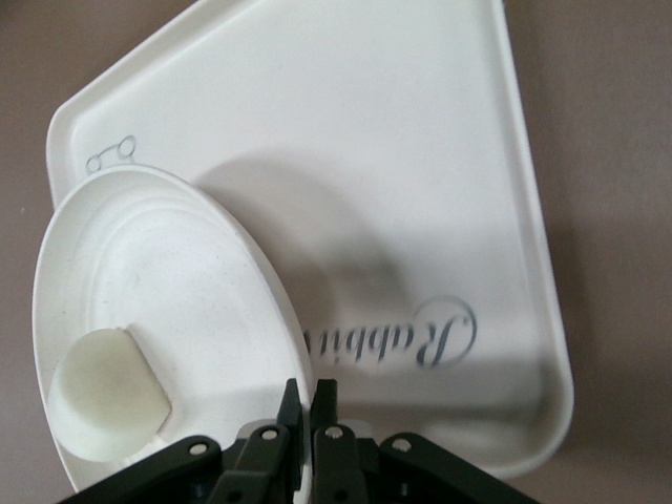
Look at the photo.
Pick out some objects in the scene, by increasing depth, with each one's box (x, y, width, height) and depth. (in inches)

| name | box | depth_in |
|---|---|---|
| white tray | [47, 0, 526, 478] | 6.6 |
| white rounded block | [47, 329, 124, 133] | 7.7 |

